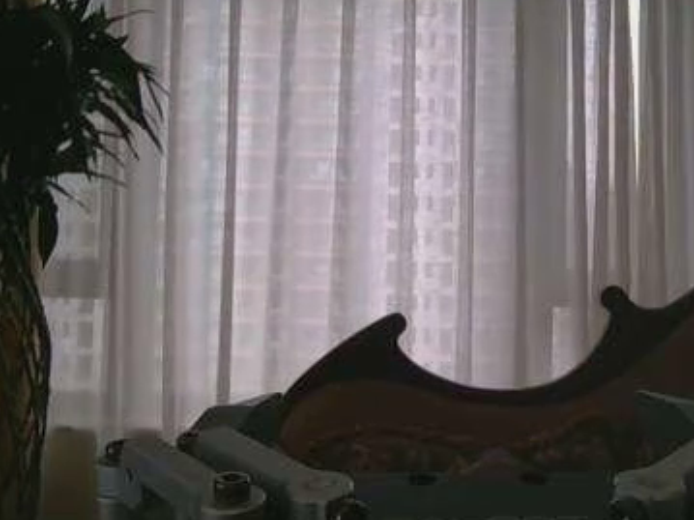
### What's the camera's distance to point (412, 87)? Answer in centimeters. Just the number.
243.9

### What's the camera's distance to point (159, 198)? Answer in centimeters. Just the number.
247.7

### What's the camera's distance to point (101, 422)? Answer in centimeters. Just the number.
249.8

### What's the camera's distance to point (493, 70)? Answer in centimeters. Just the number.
243.1

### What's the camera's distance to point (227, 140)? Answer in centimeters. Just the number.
246.0

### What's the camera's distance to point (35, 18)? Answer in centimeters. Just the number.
160.7

